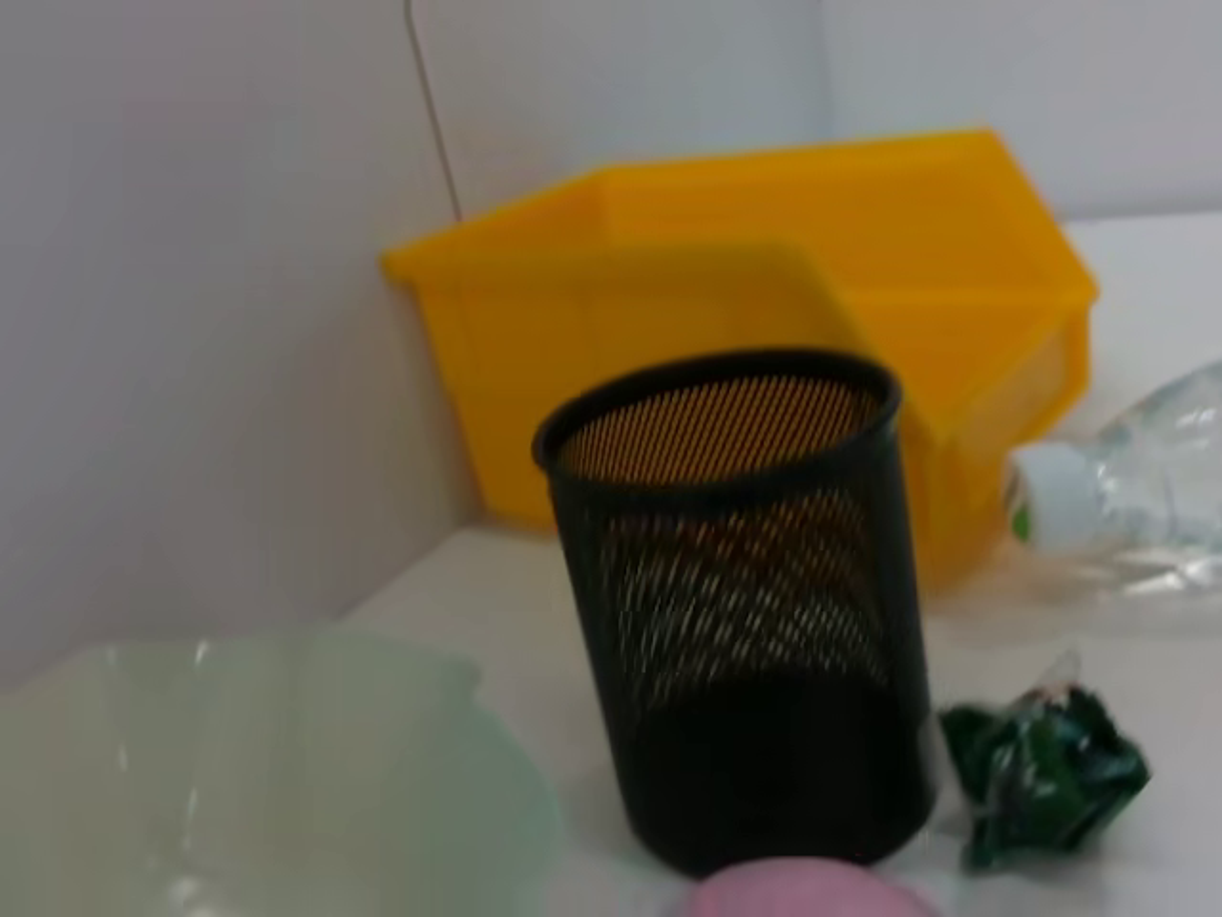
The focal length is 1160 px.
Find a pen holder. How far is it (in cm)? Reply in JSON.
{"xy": [743, 612], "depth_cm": 24.8}
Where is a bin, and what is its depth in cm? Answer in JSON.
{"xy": [764, 270], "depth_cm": 33.4}
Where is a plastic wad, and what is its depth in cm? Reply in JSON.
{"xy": [1043, 772], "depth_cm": 24.8}
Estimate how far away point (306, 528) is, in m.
0.418
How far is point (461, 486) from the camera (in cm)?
47.8
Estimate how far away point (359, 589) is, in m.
0.441
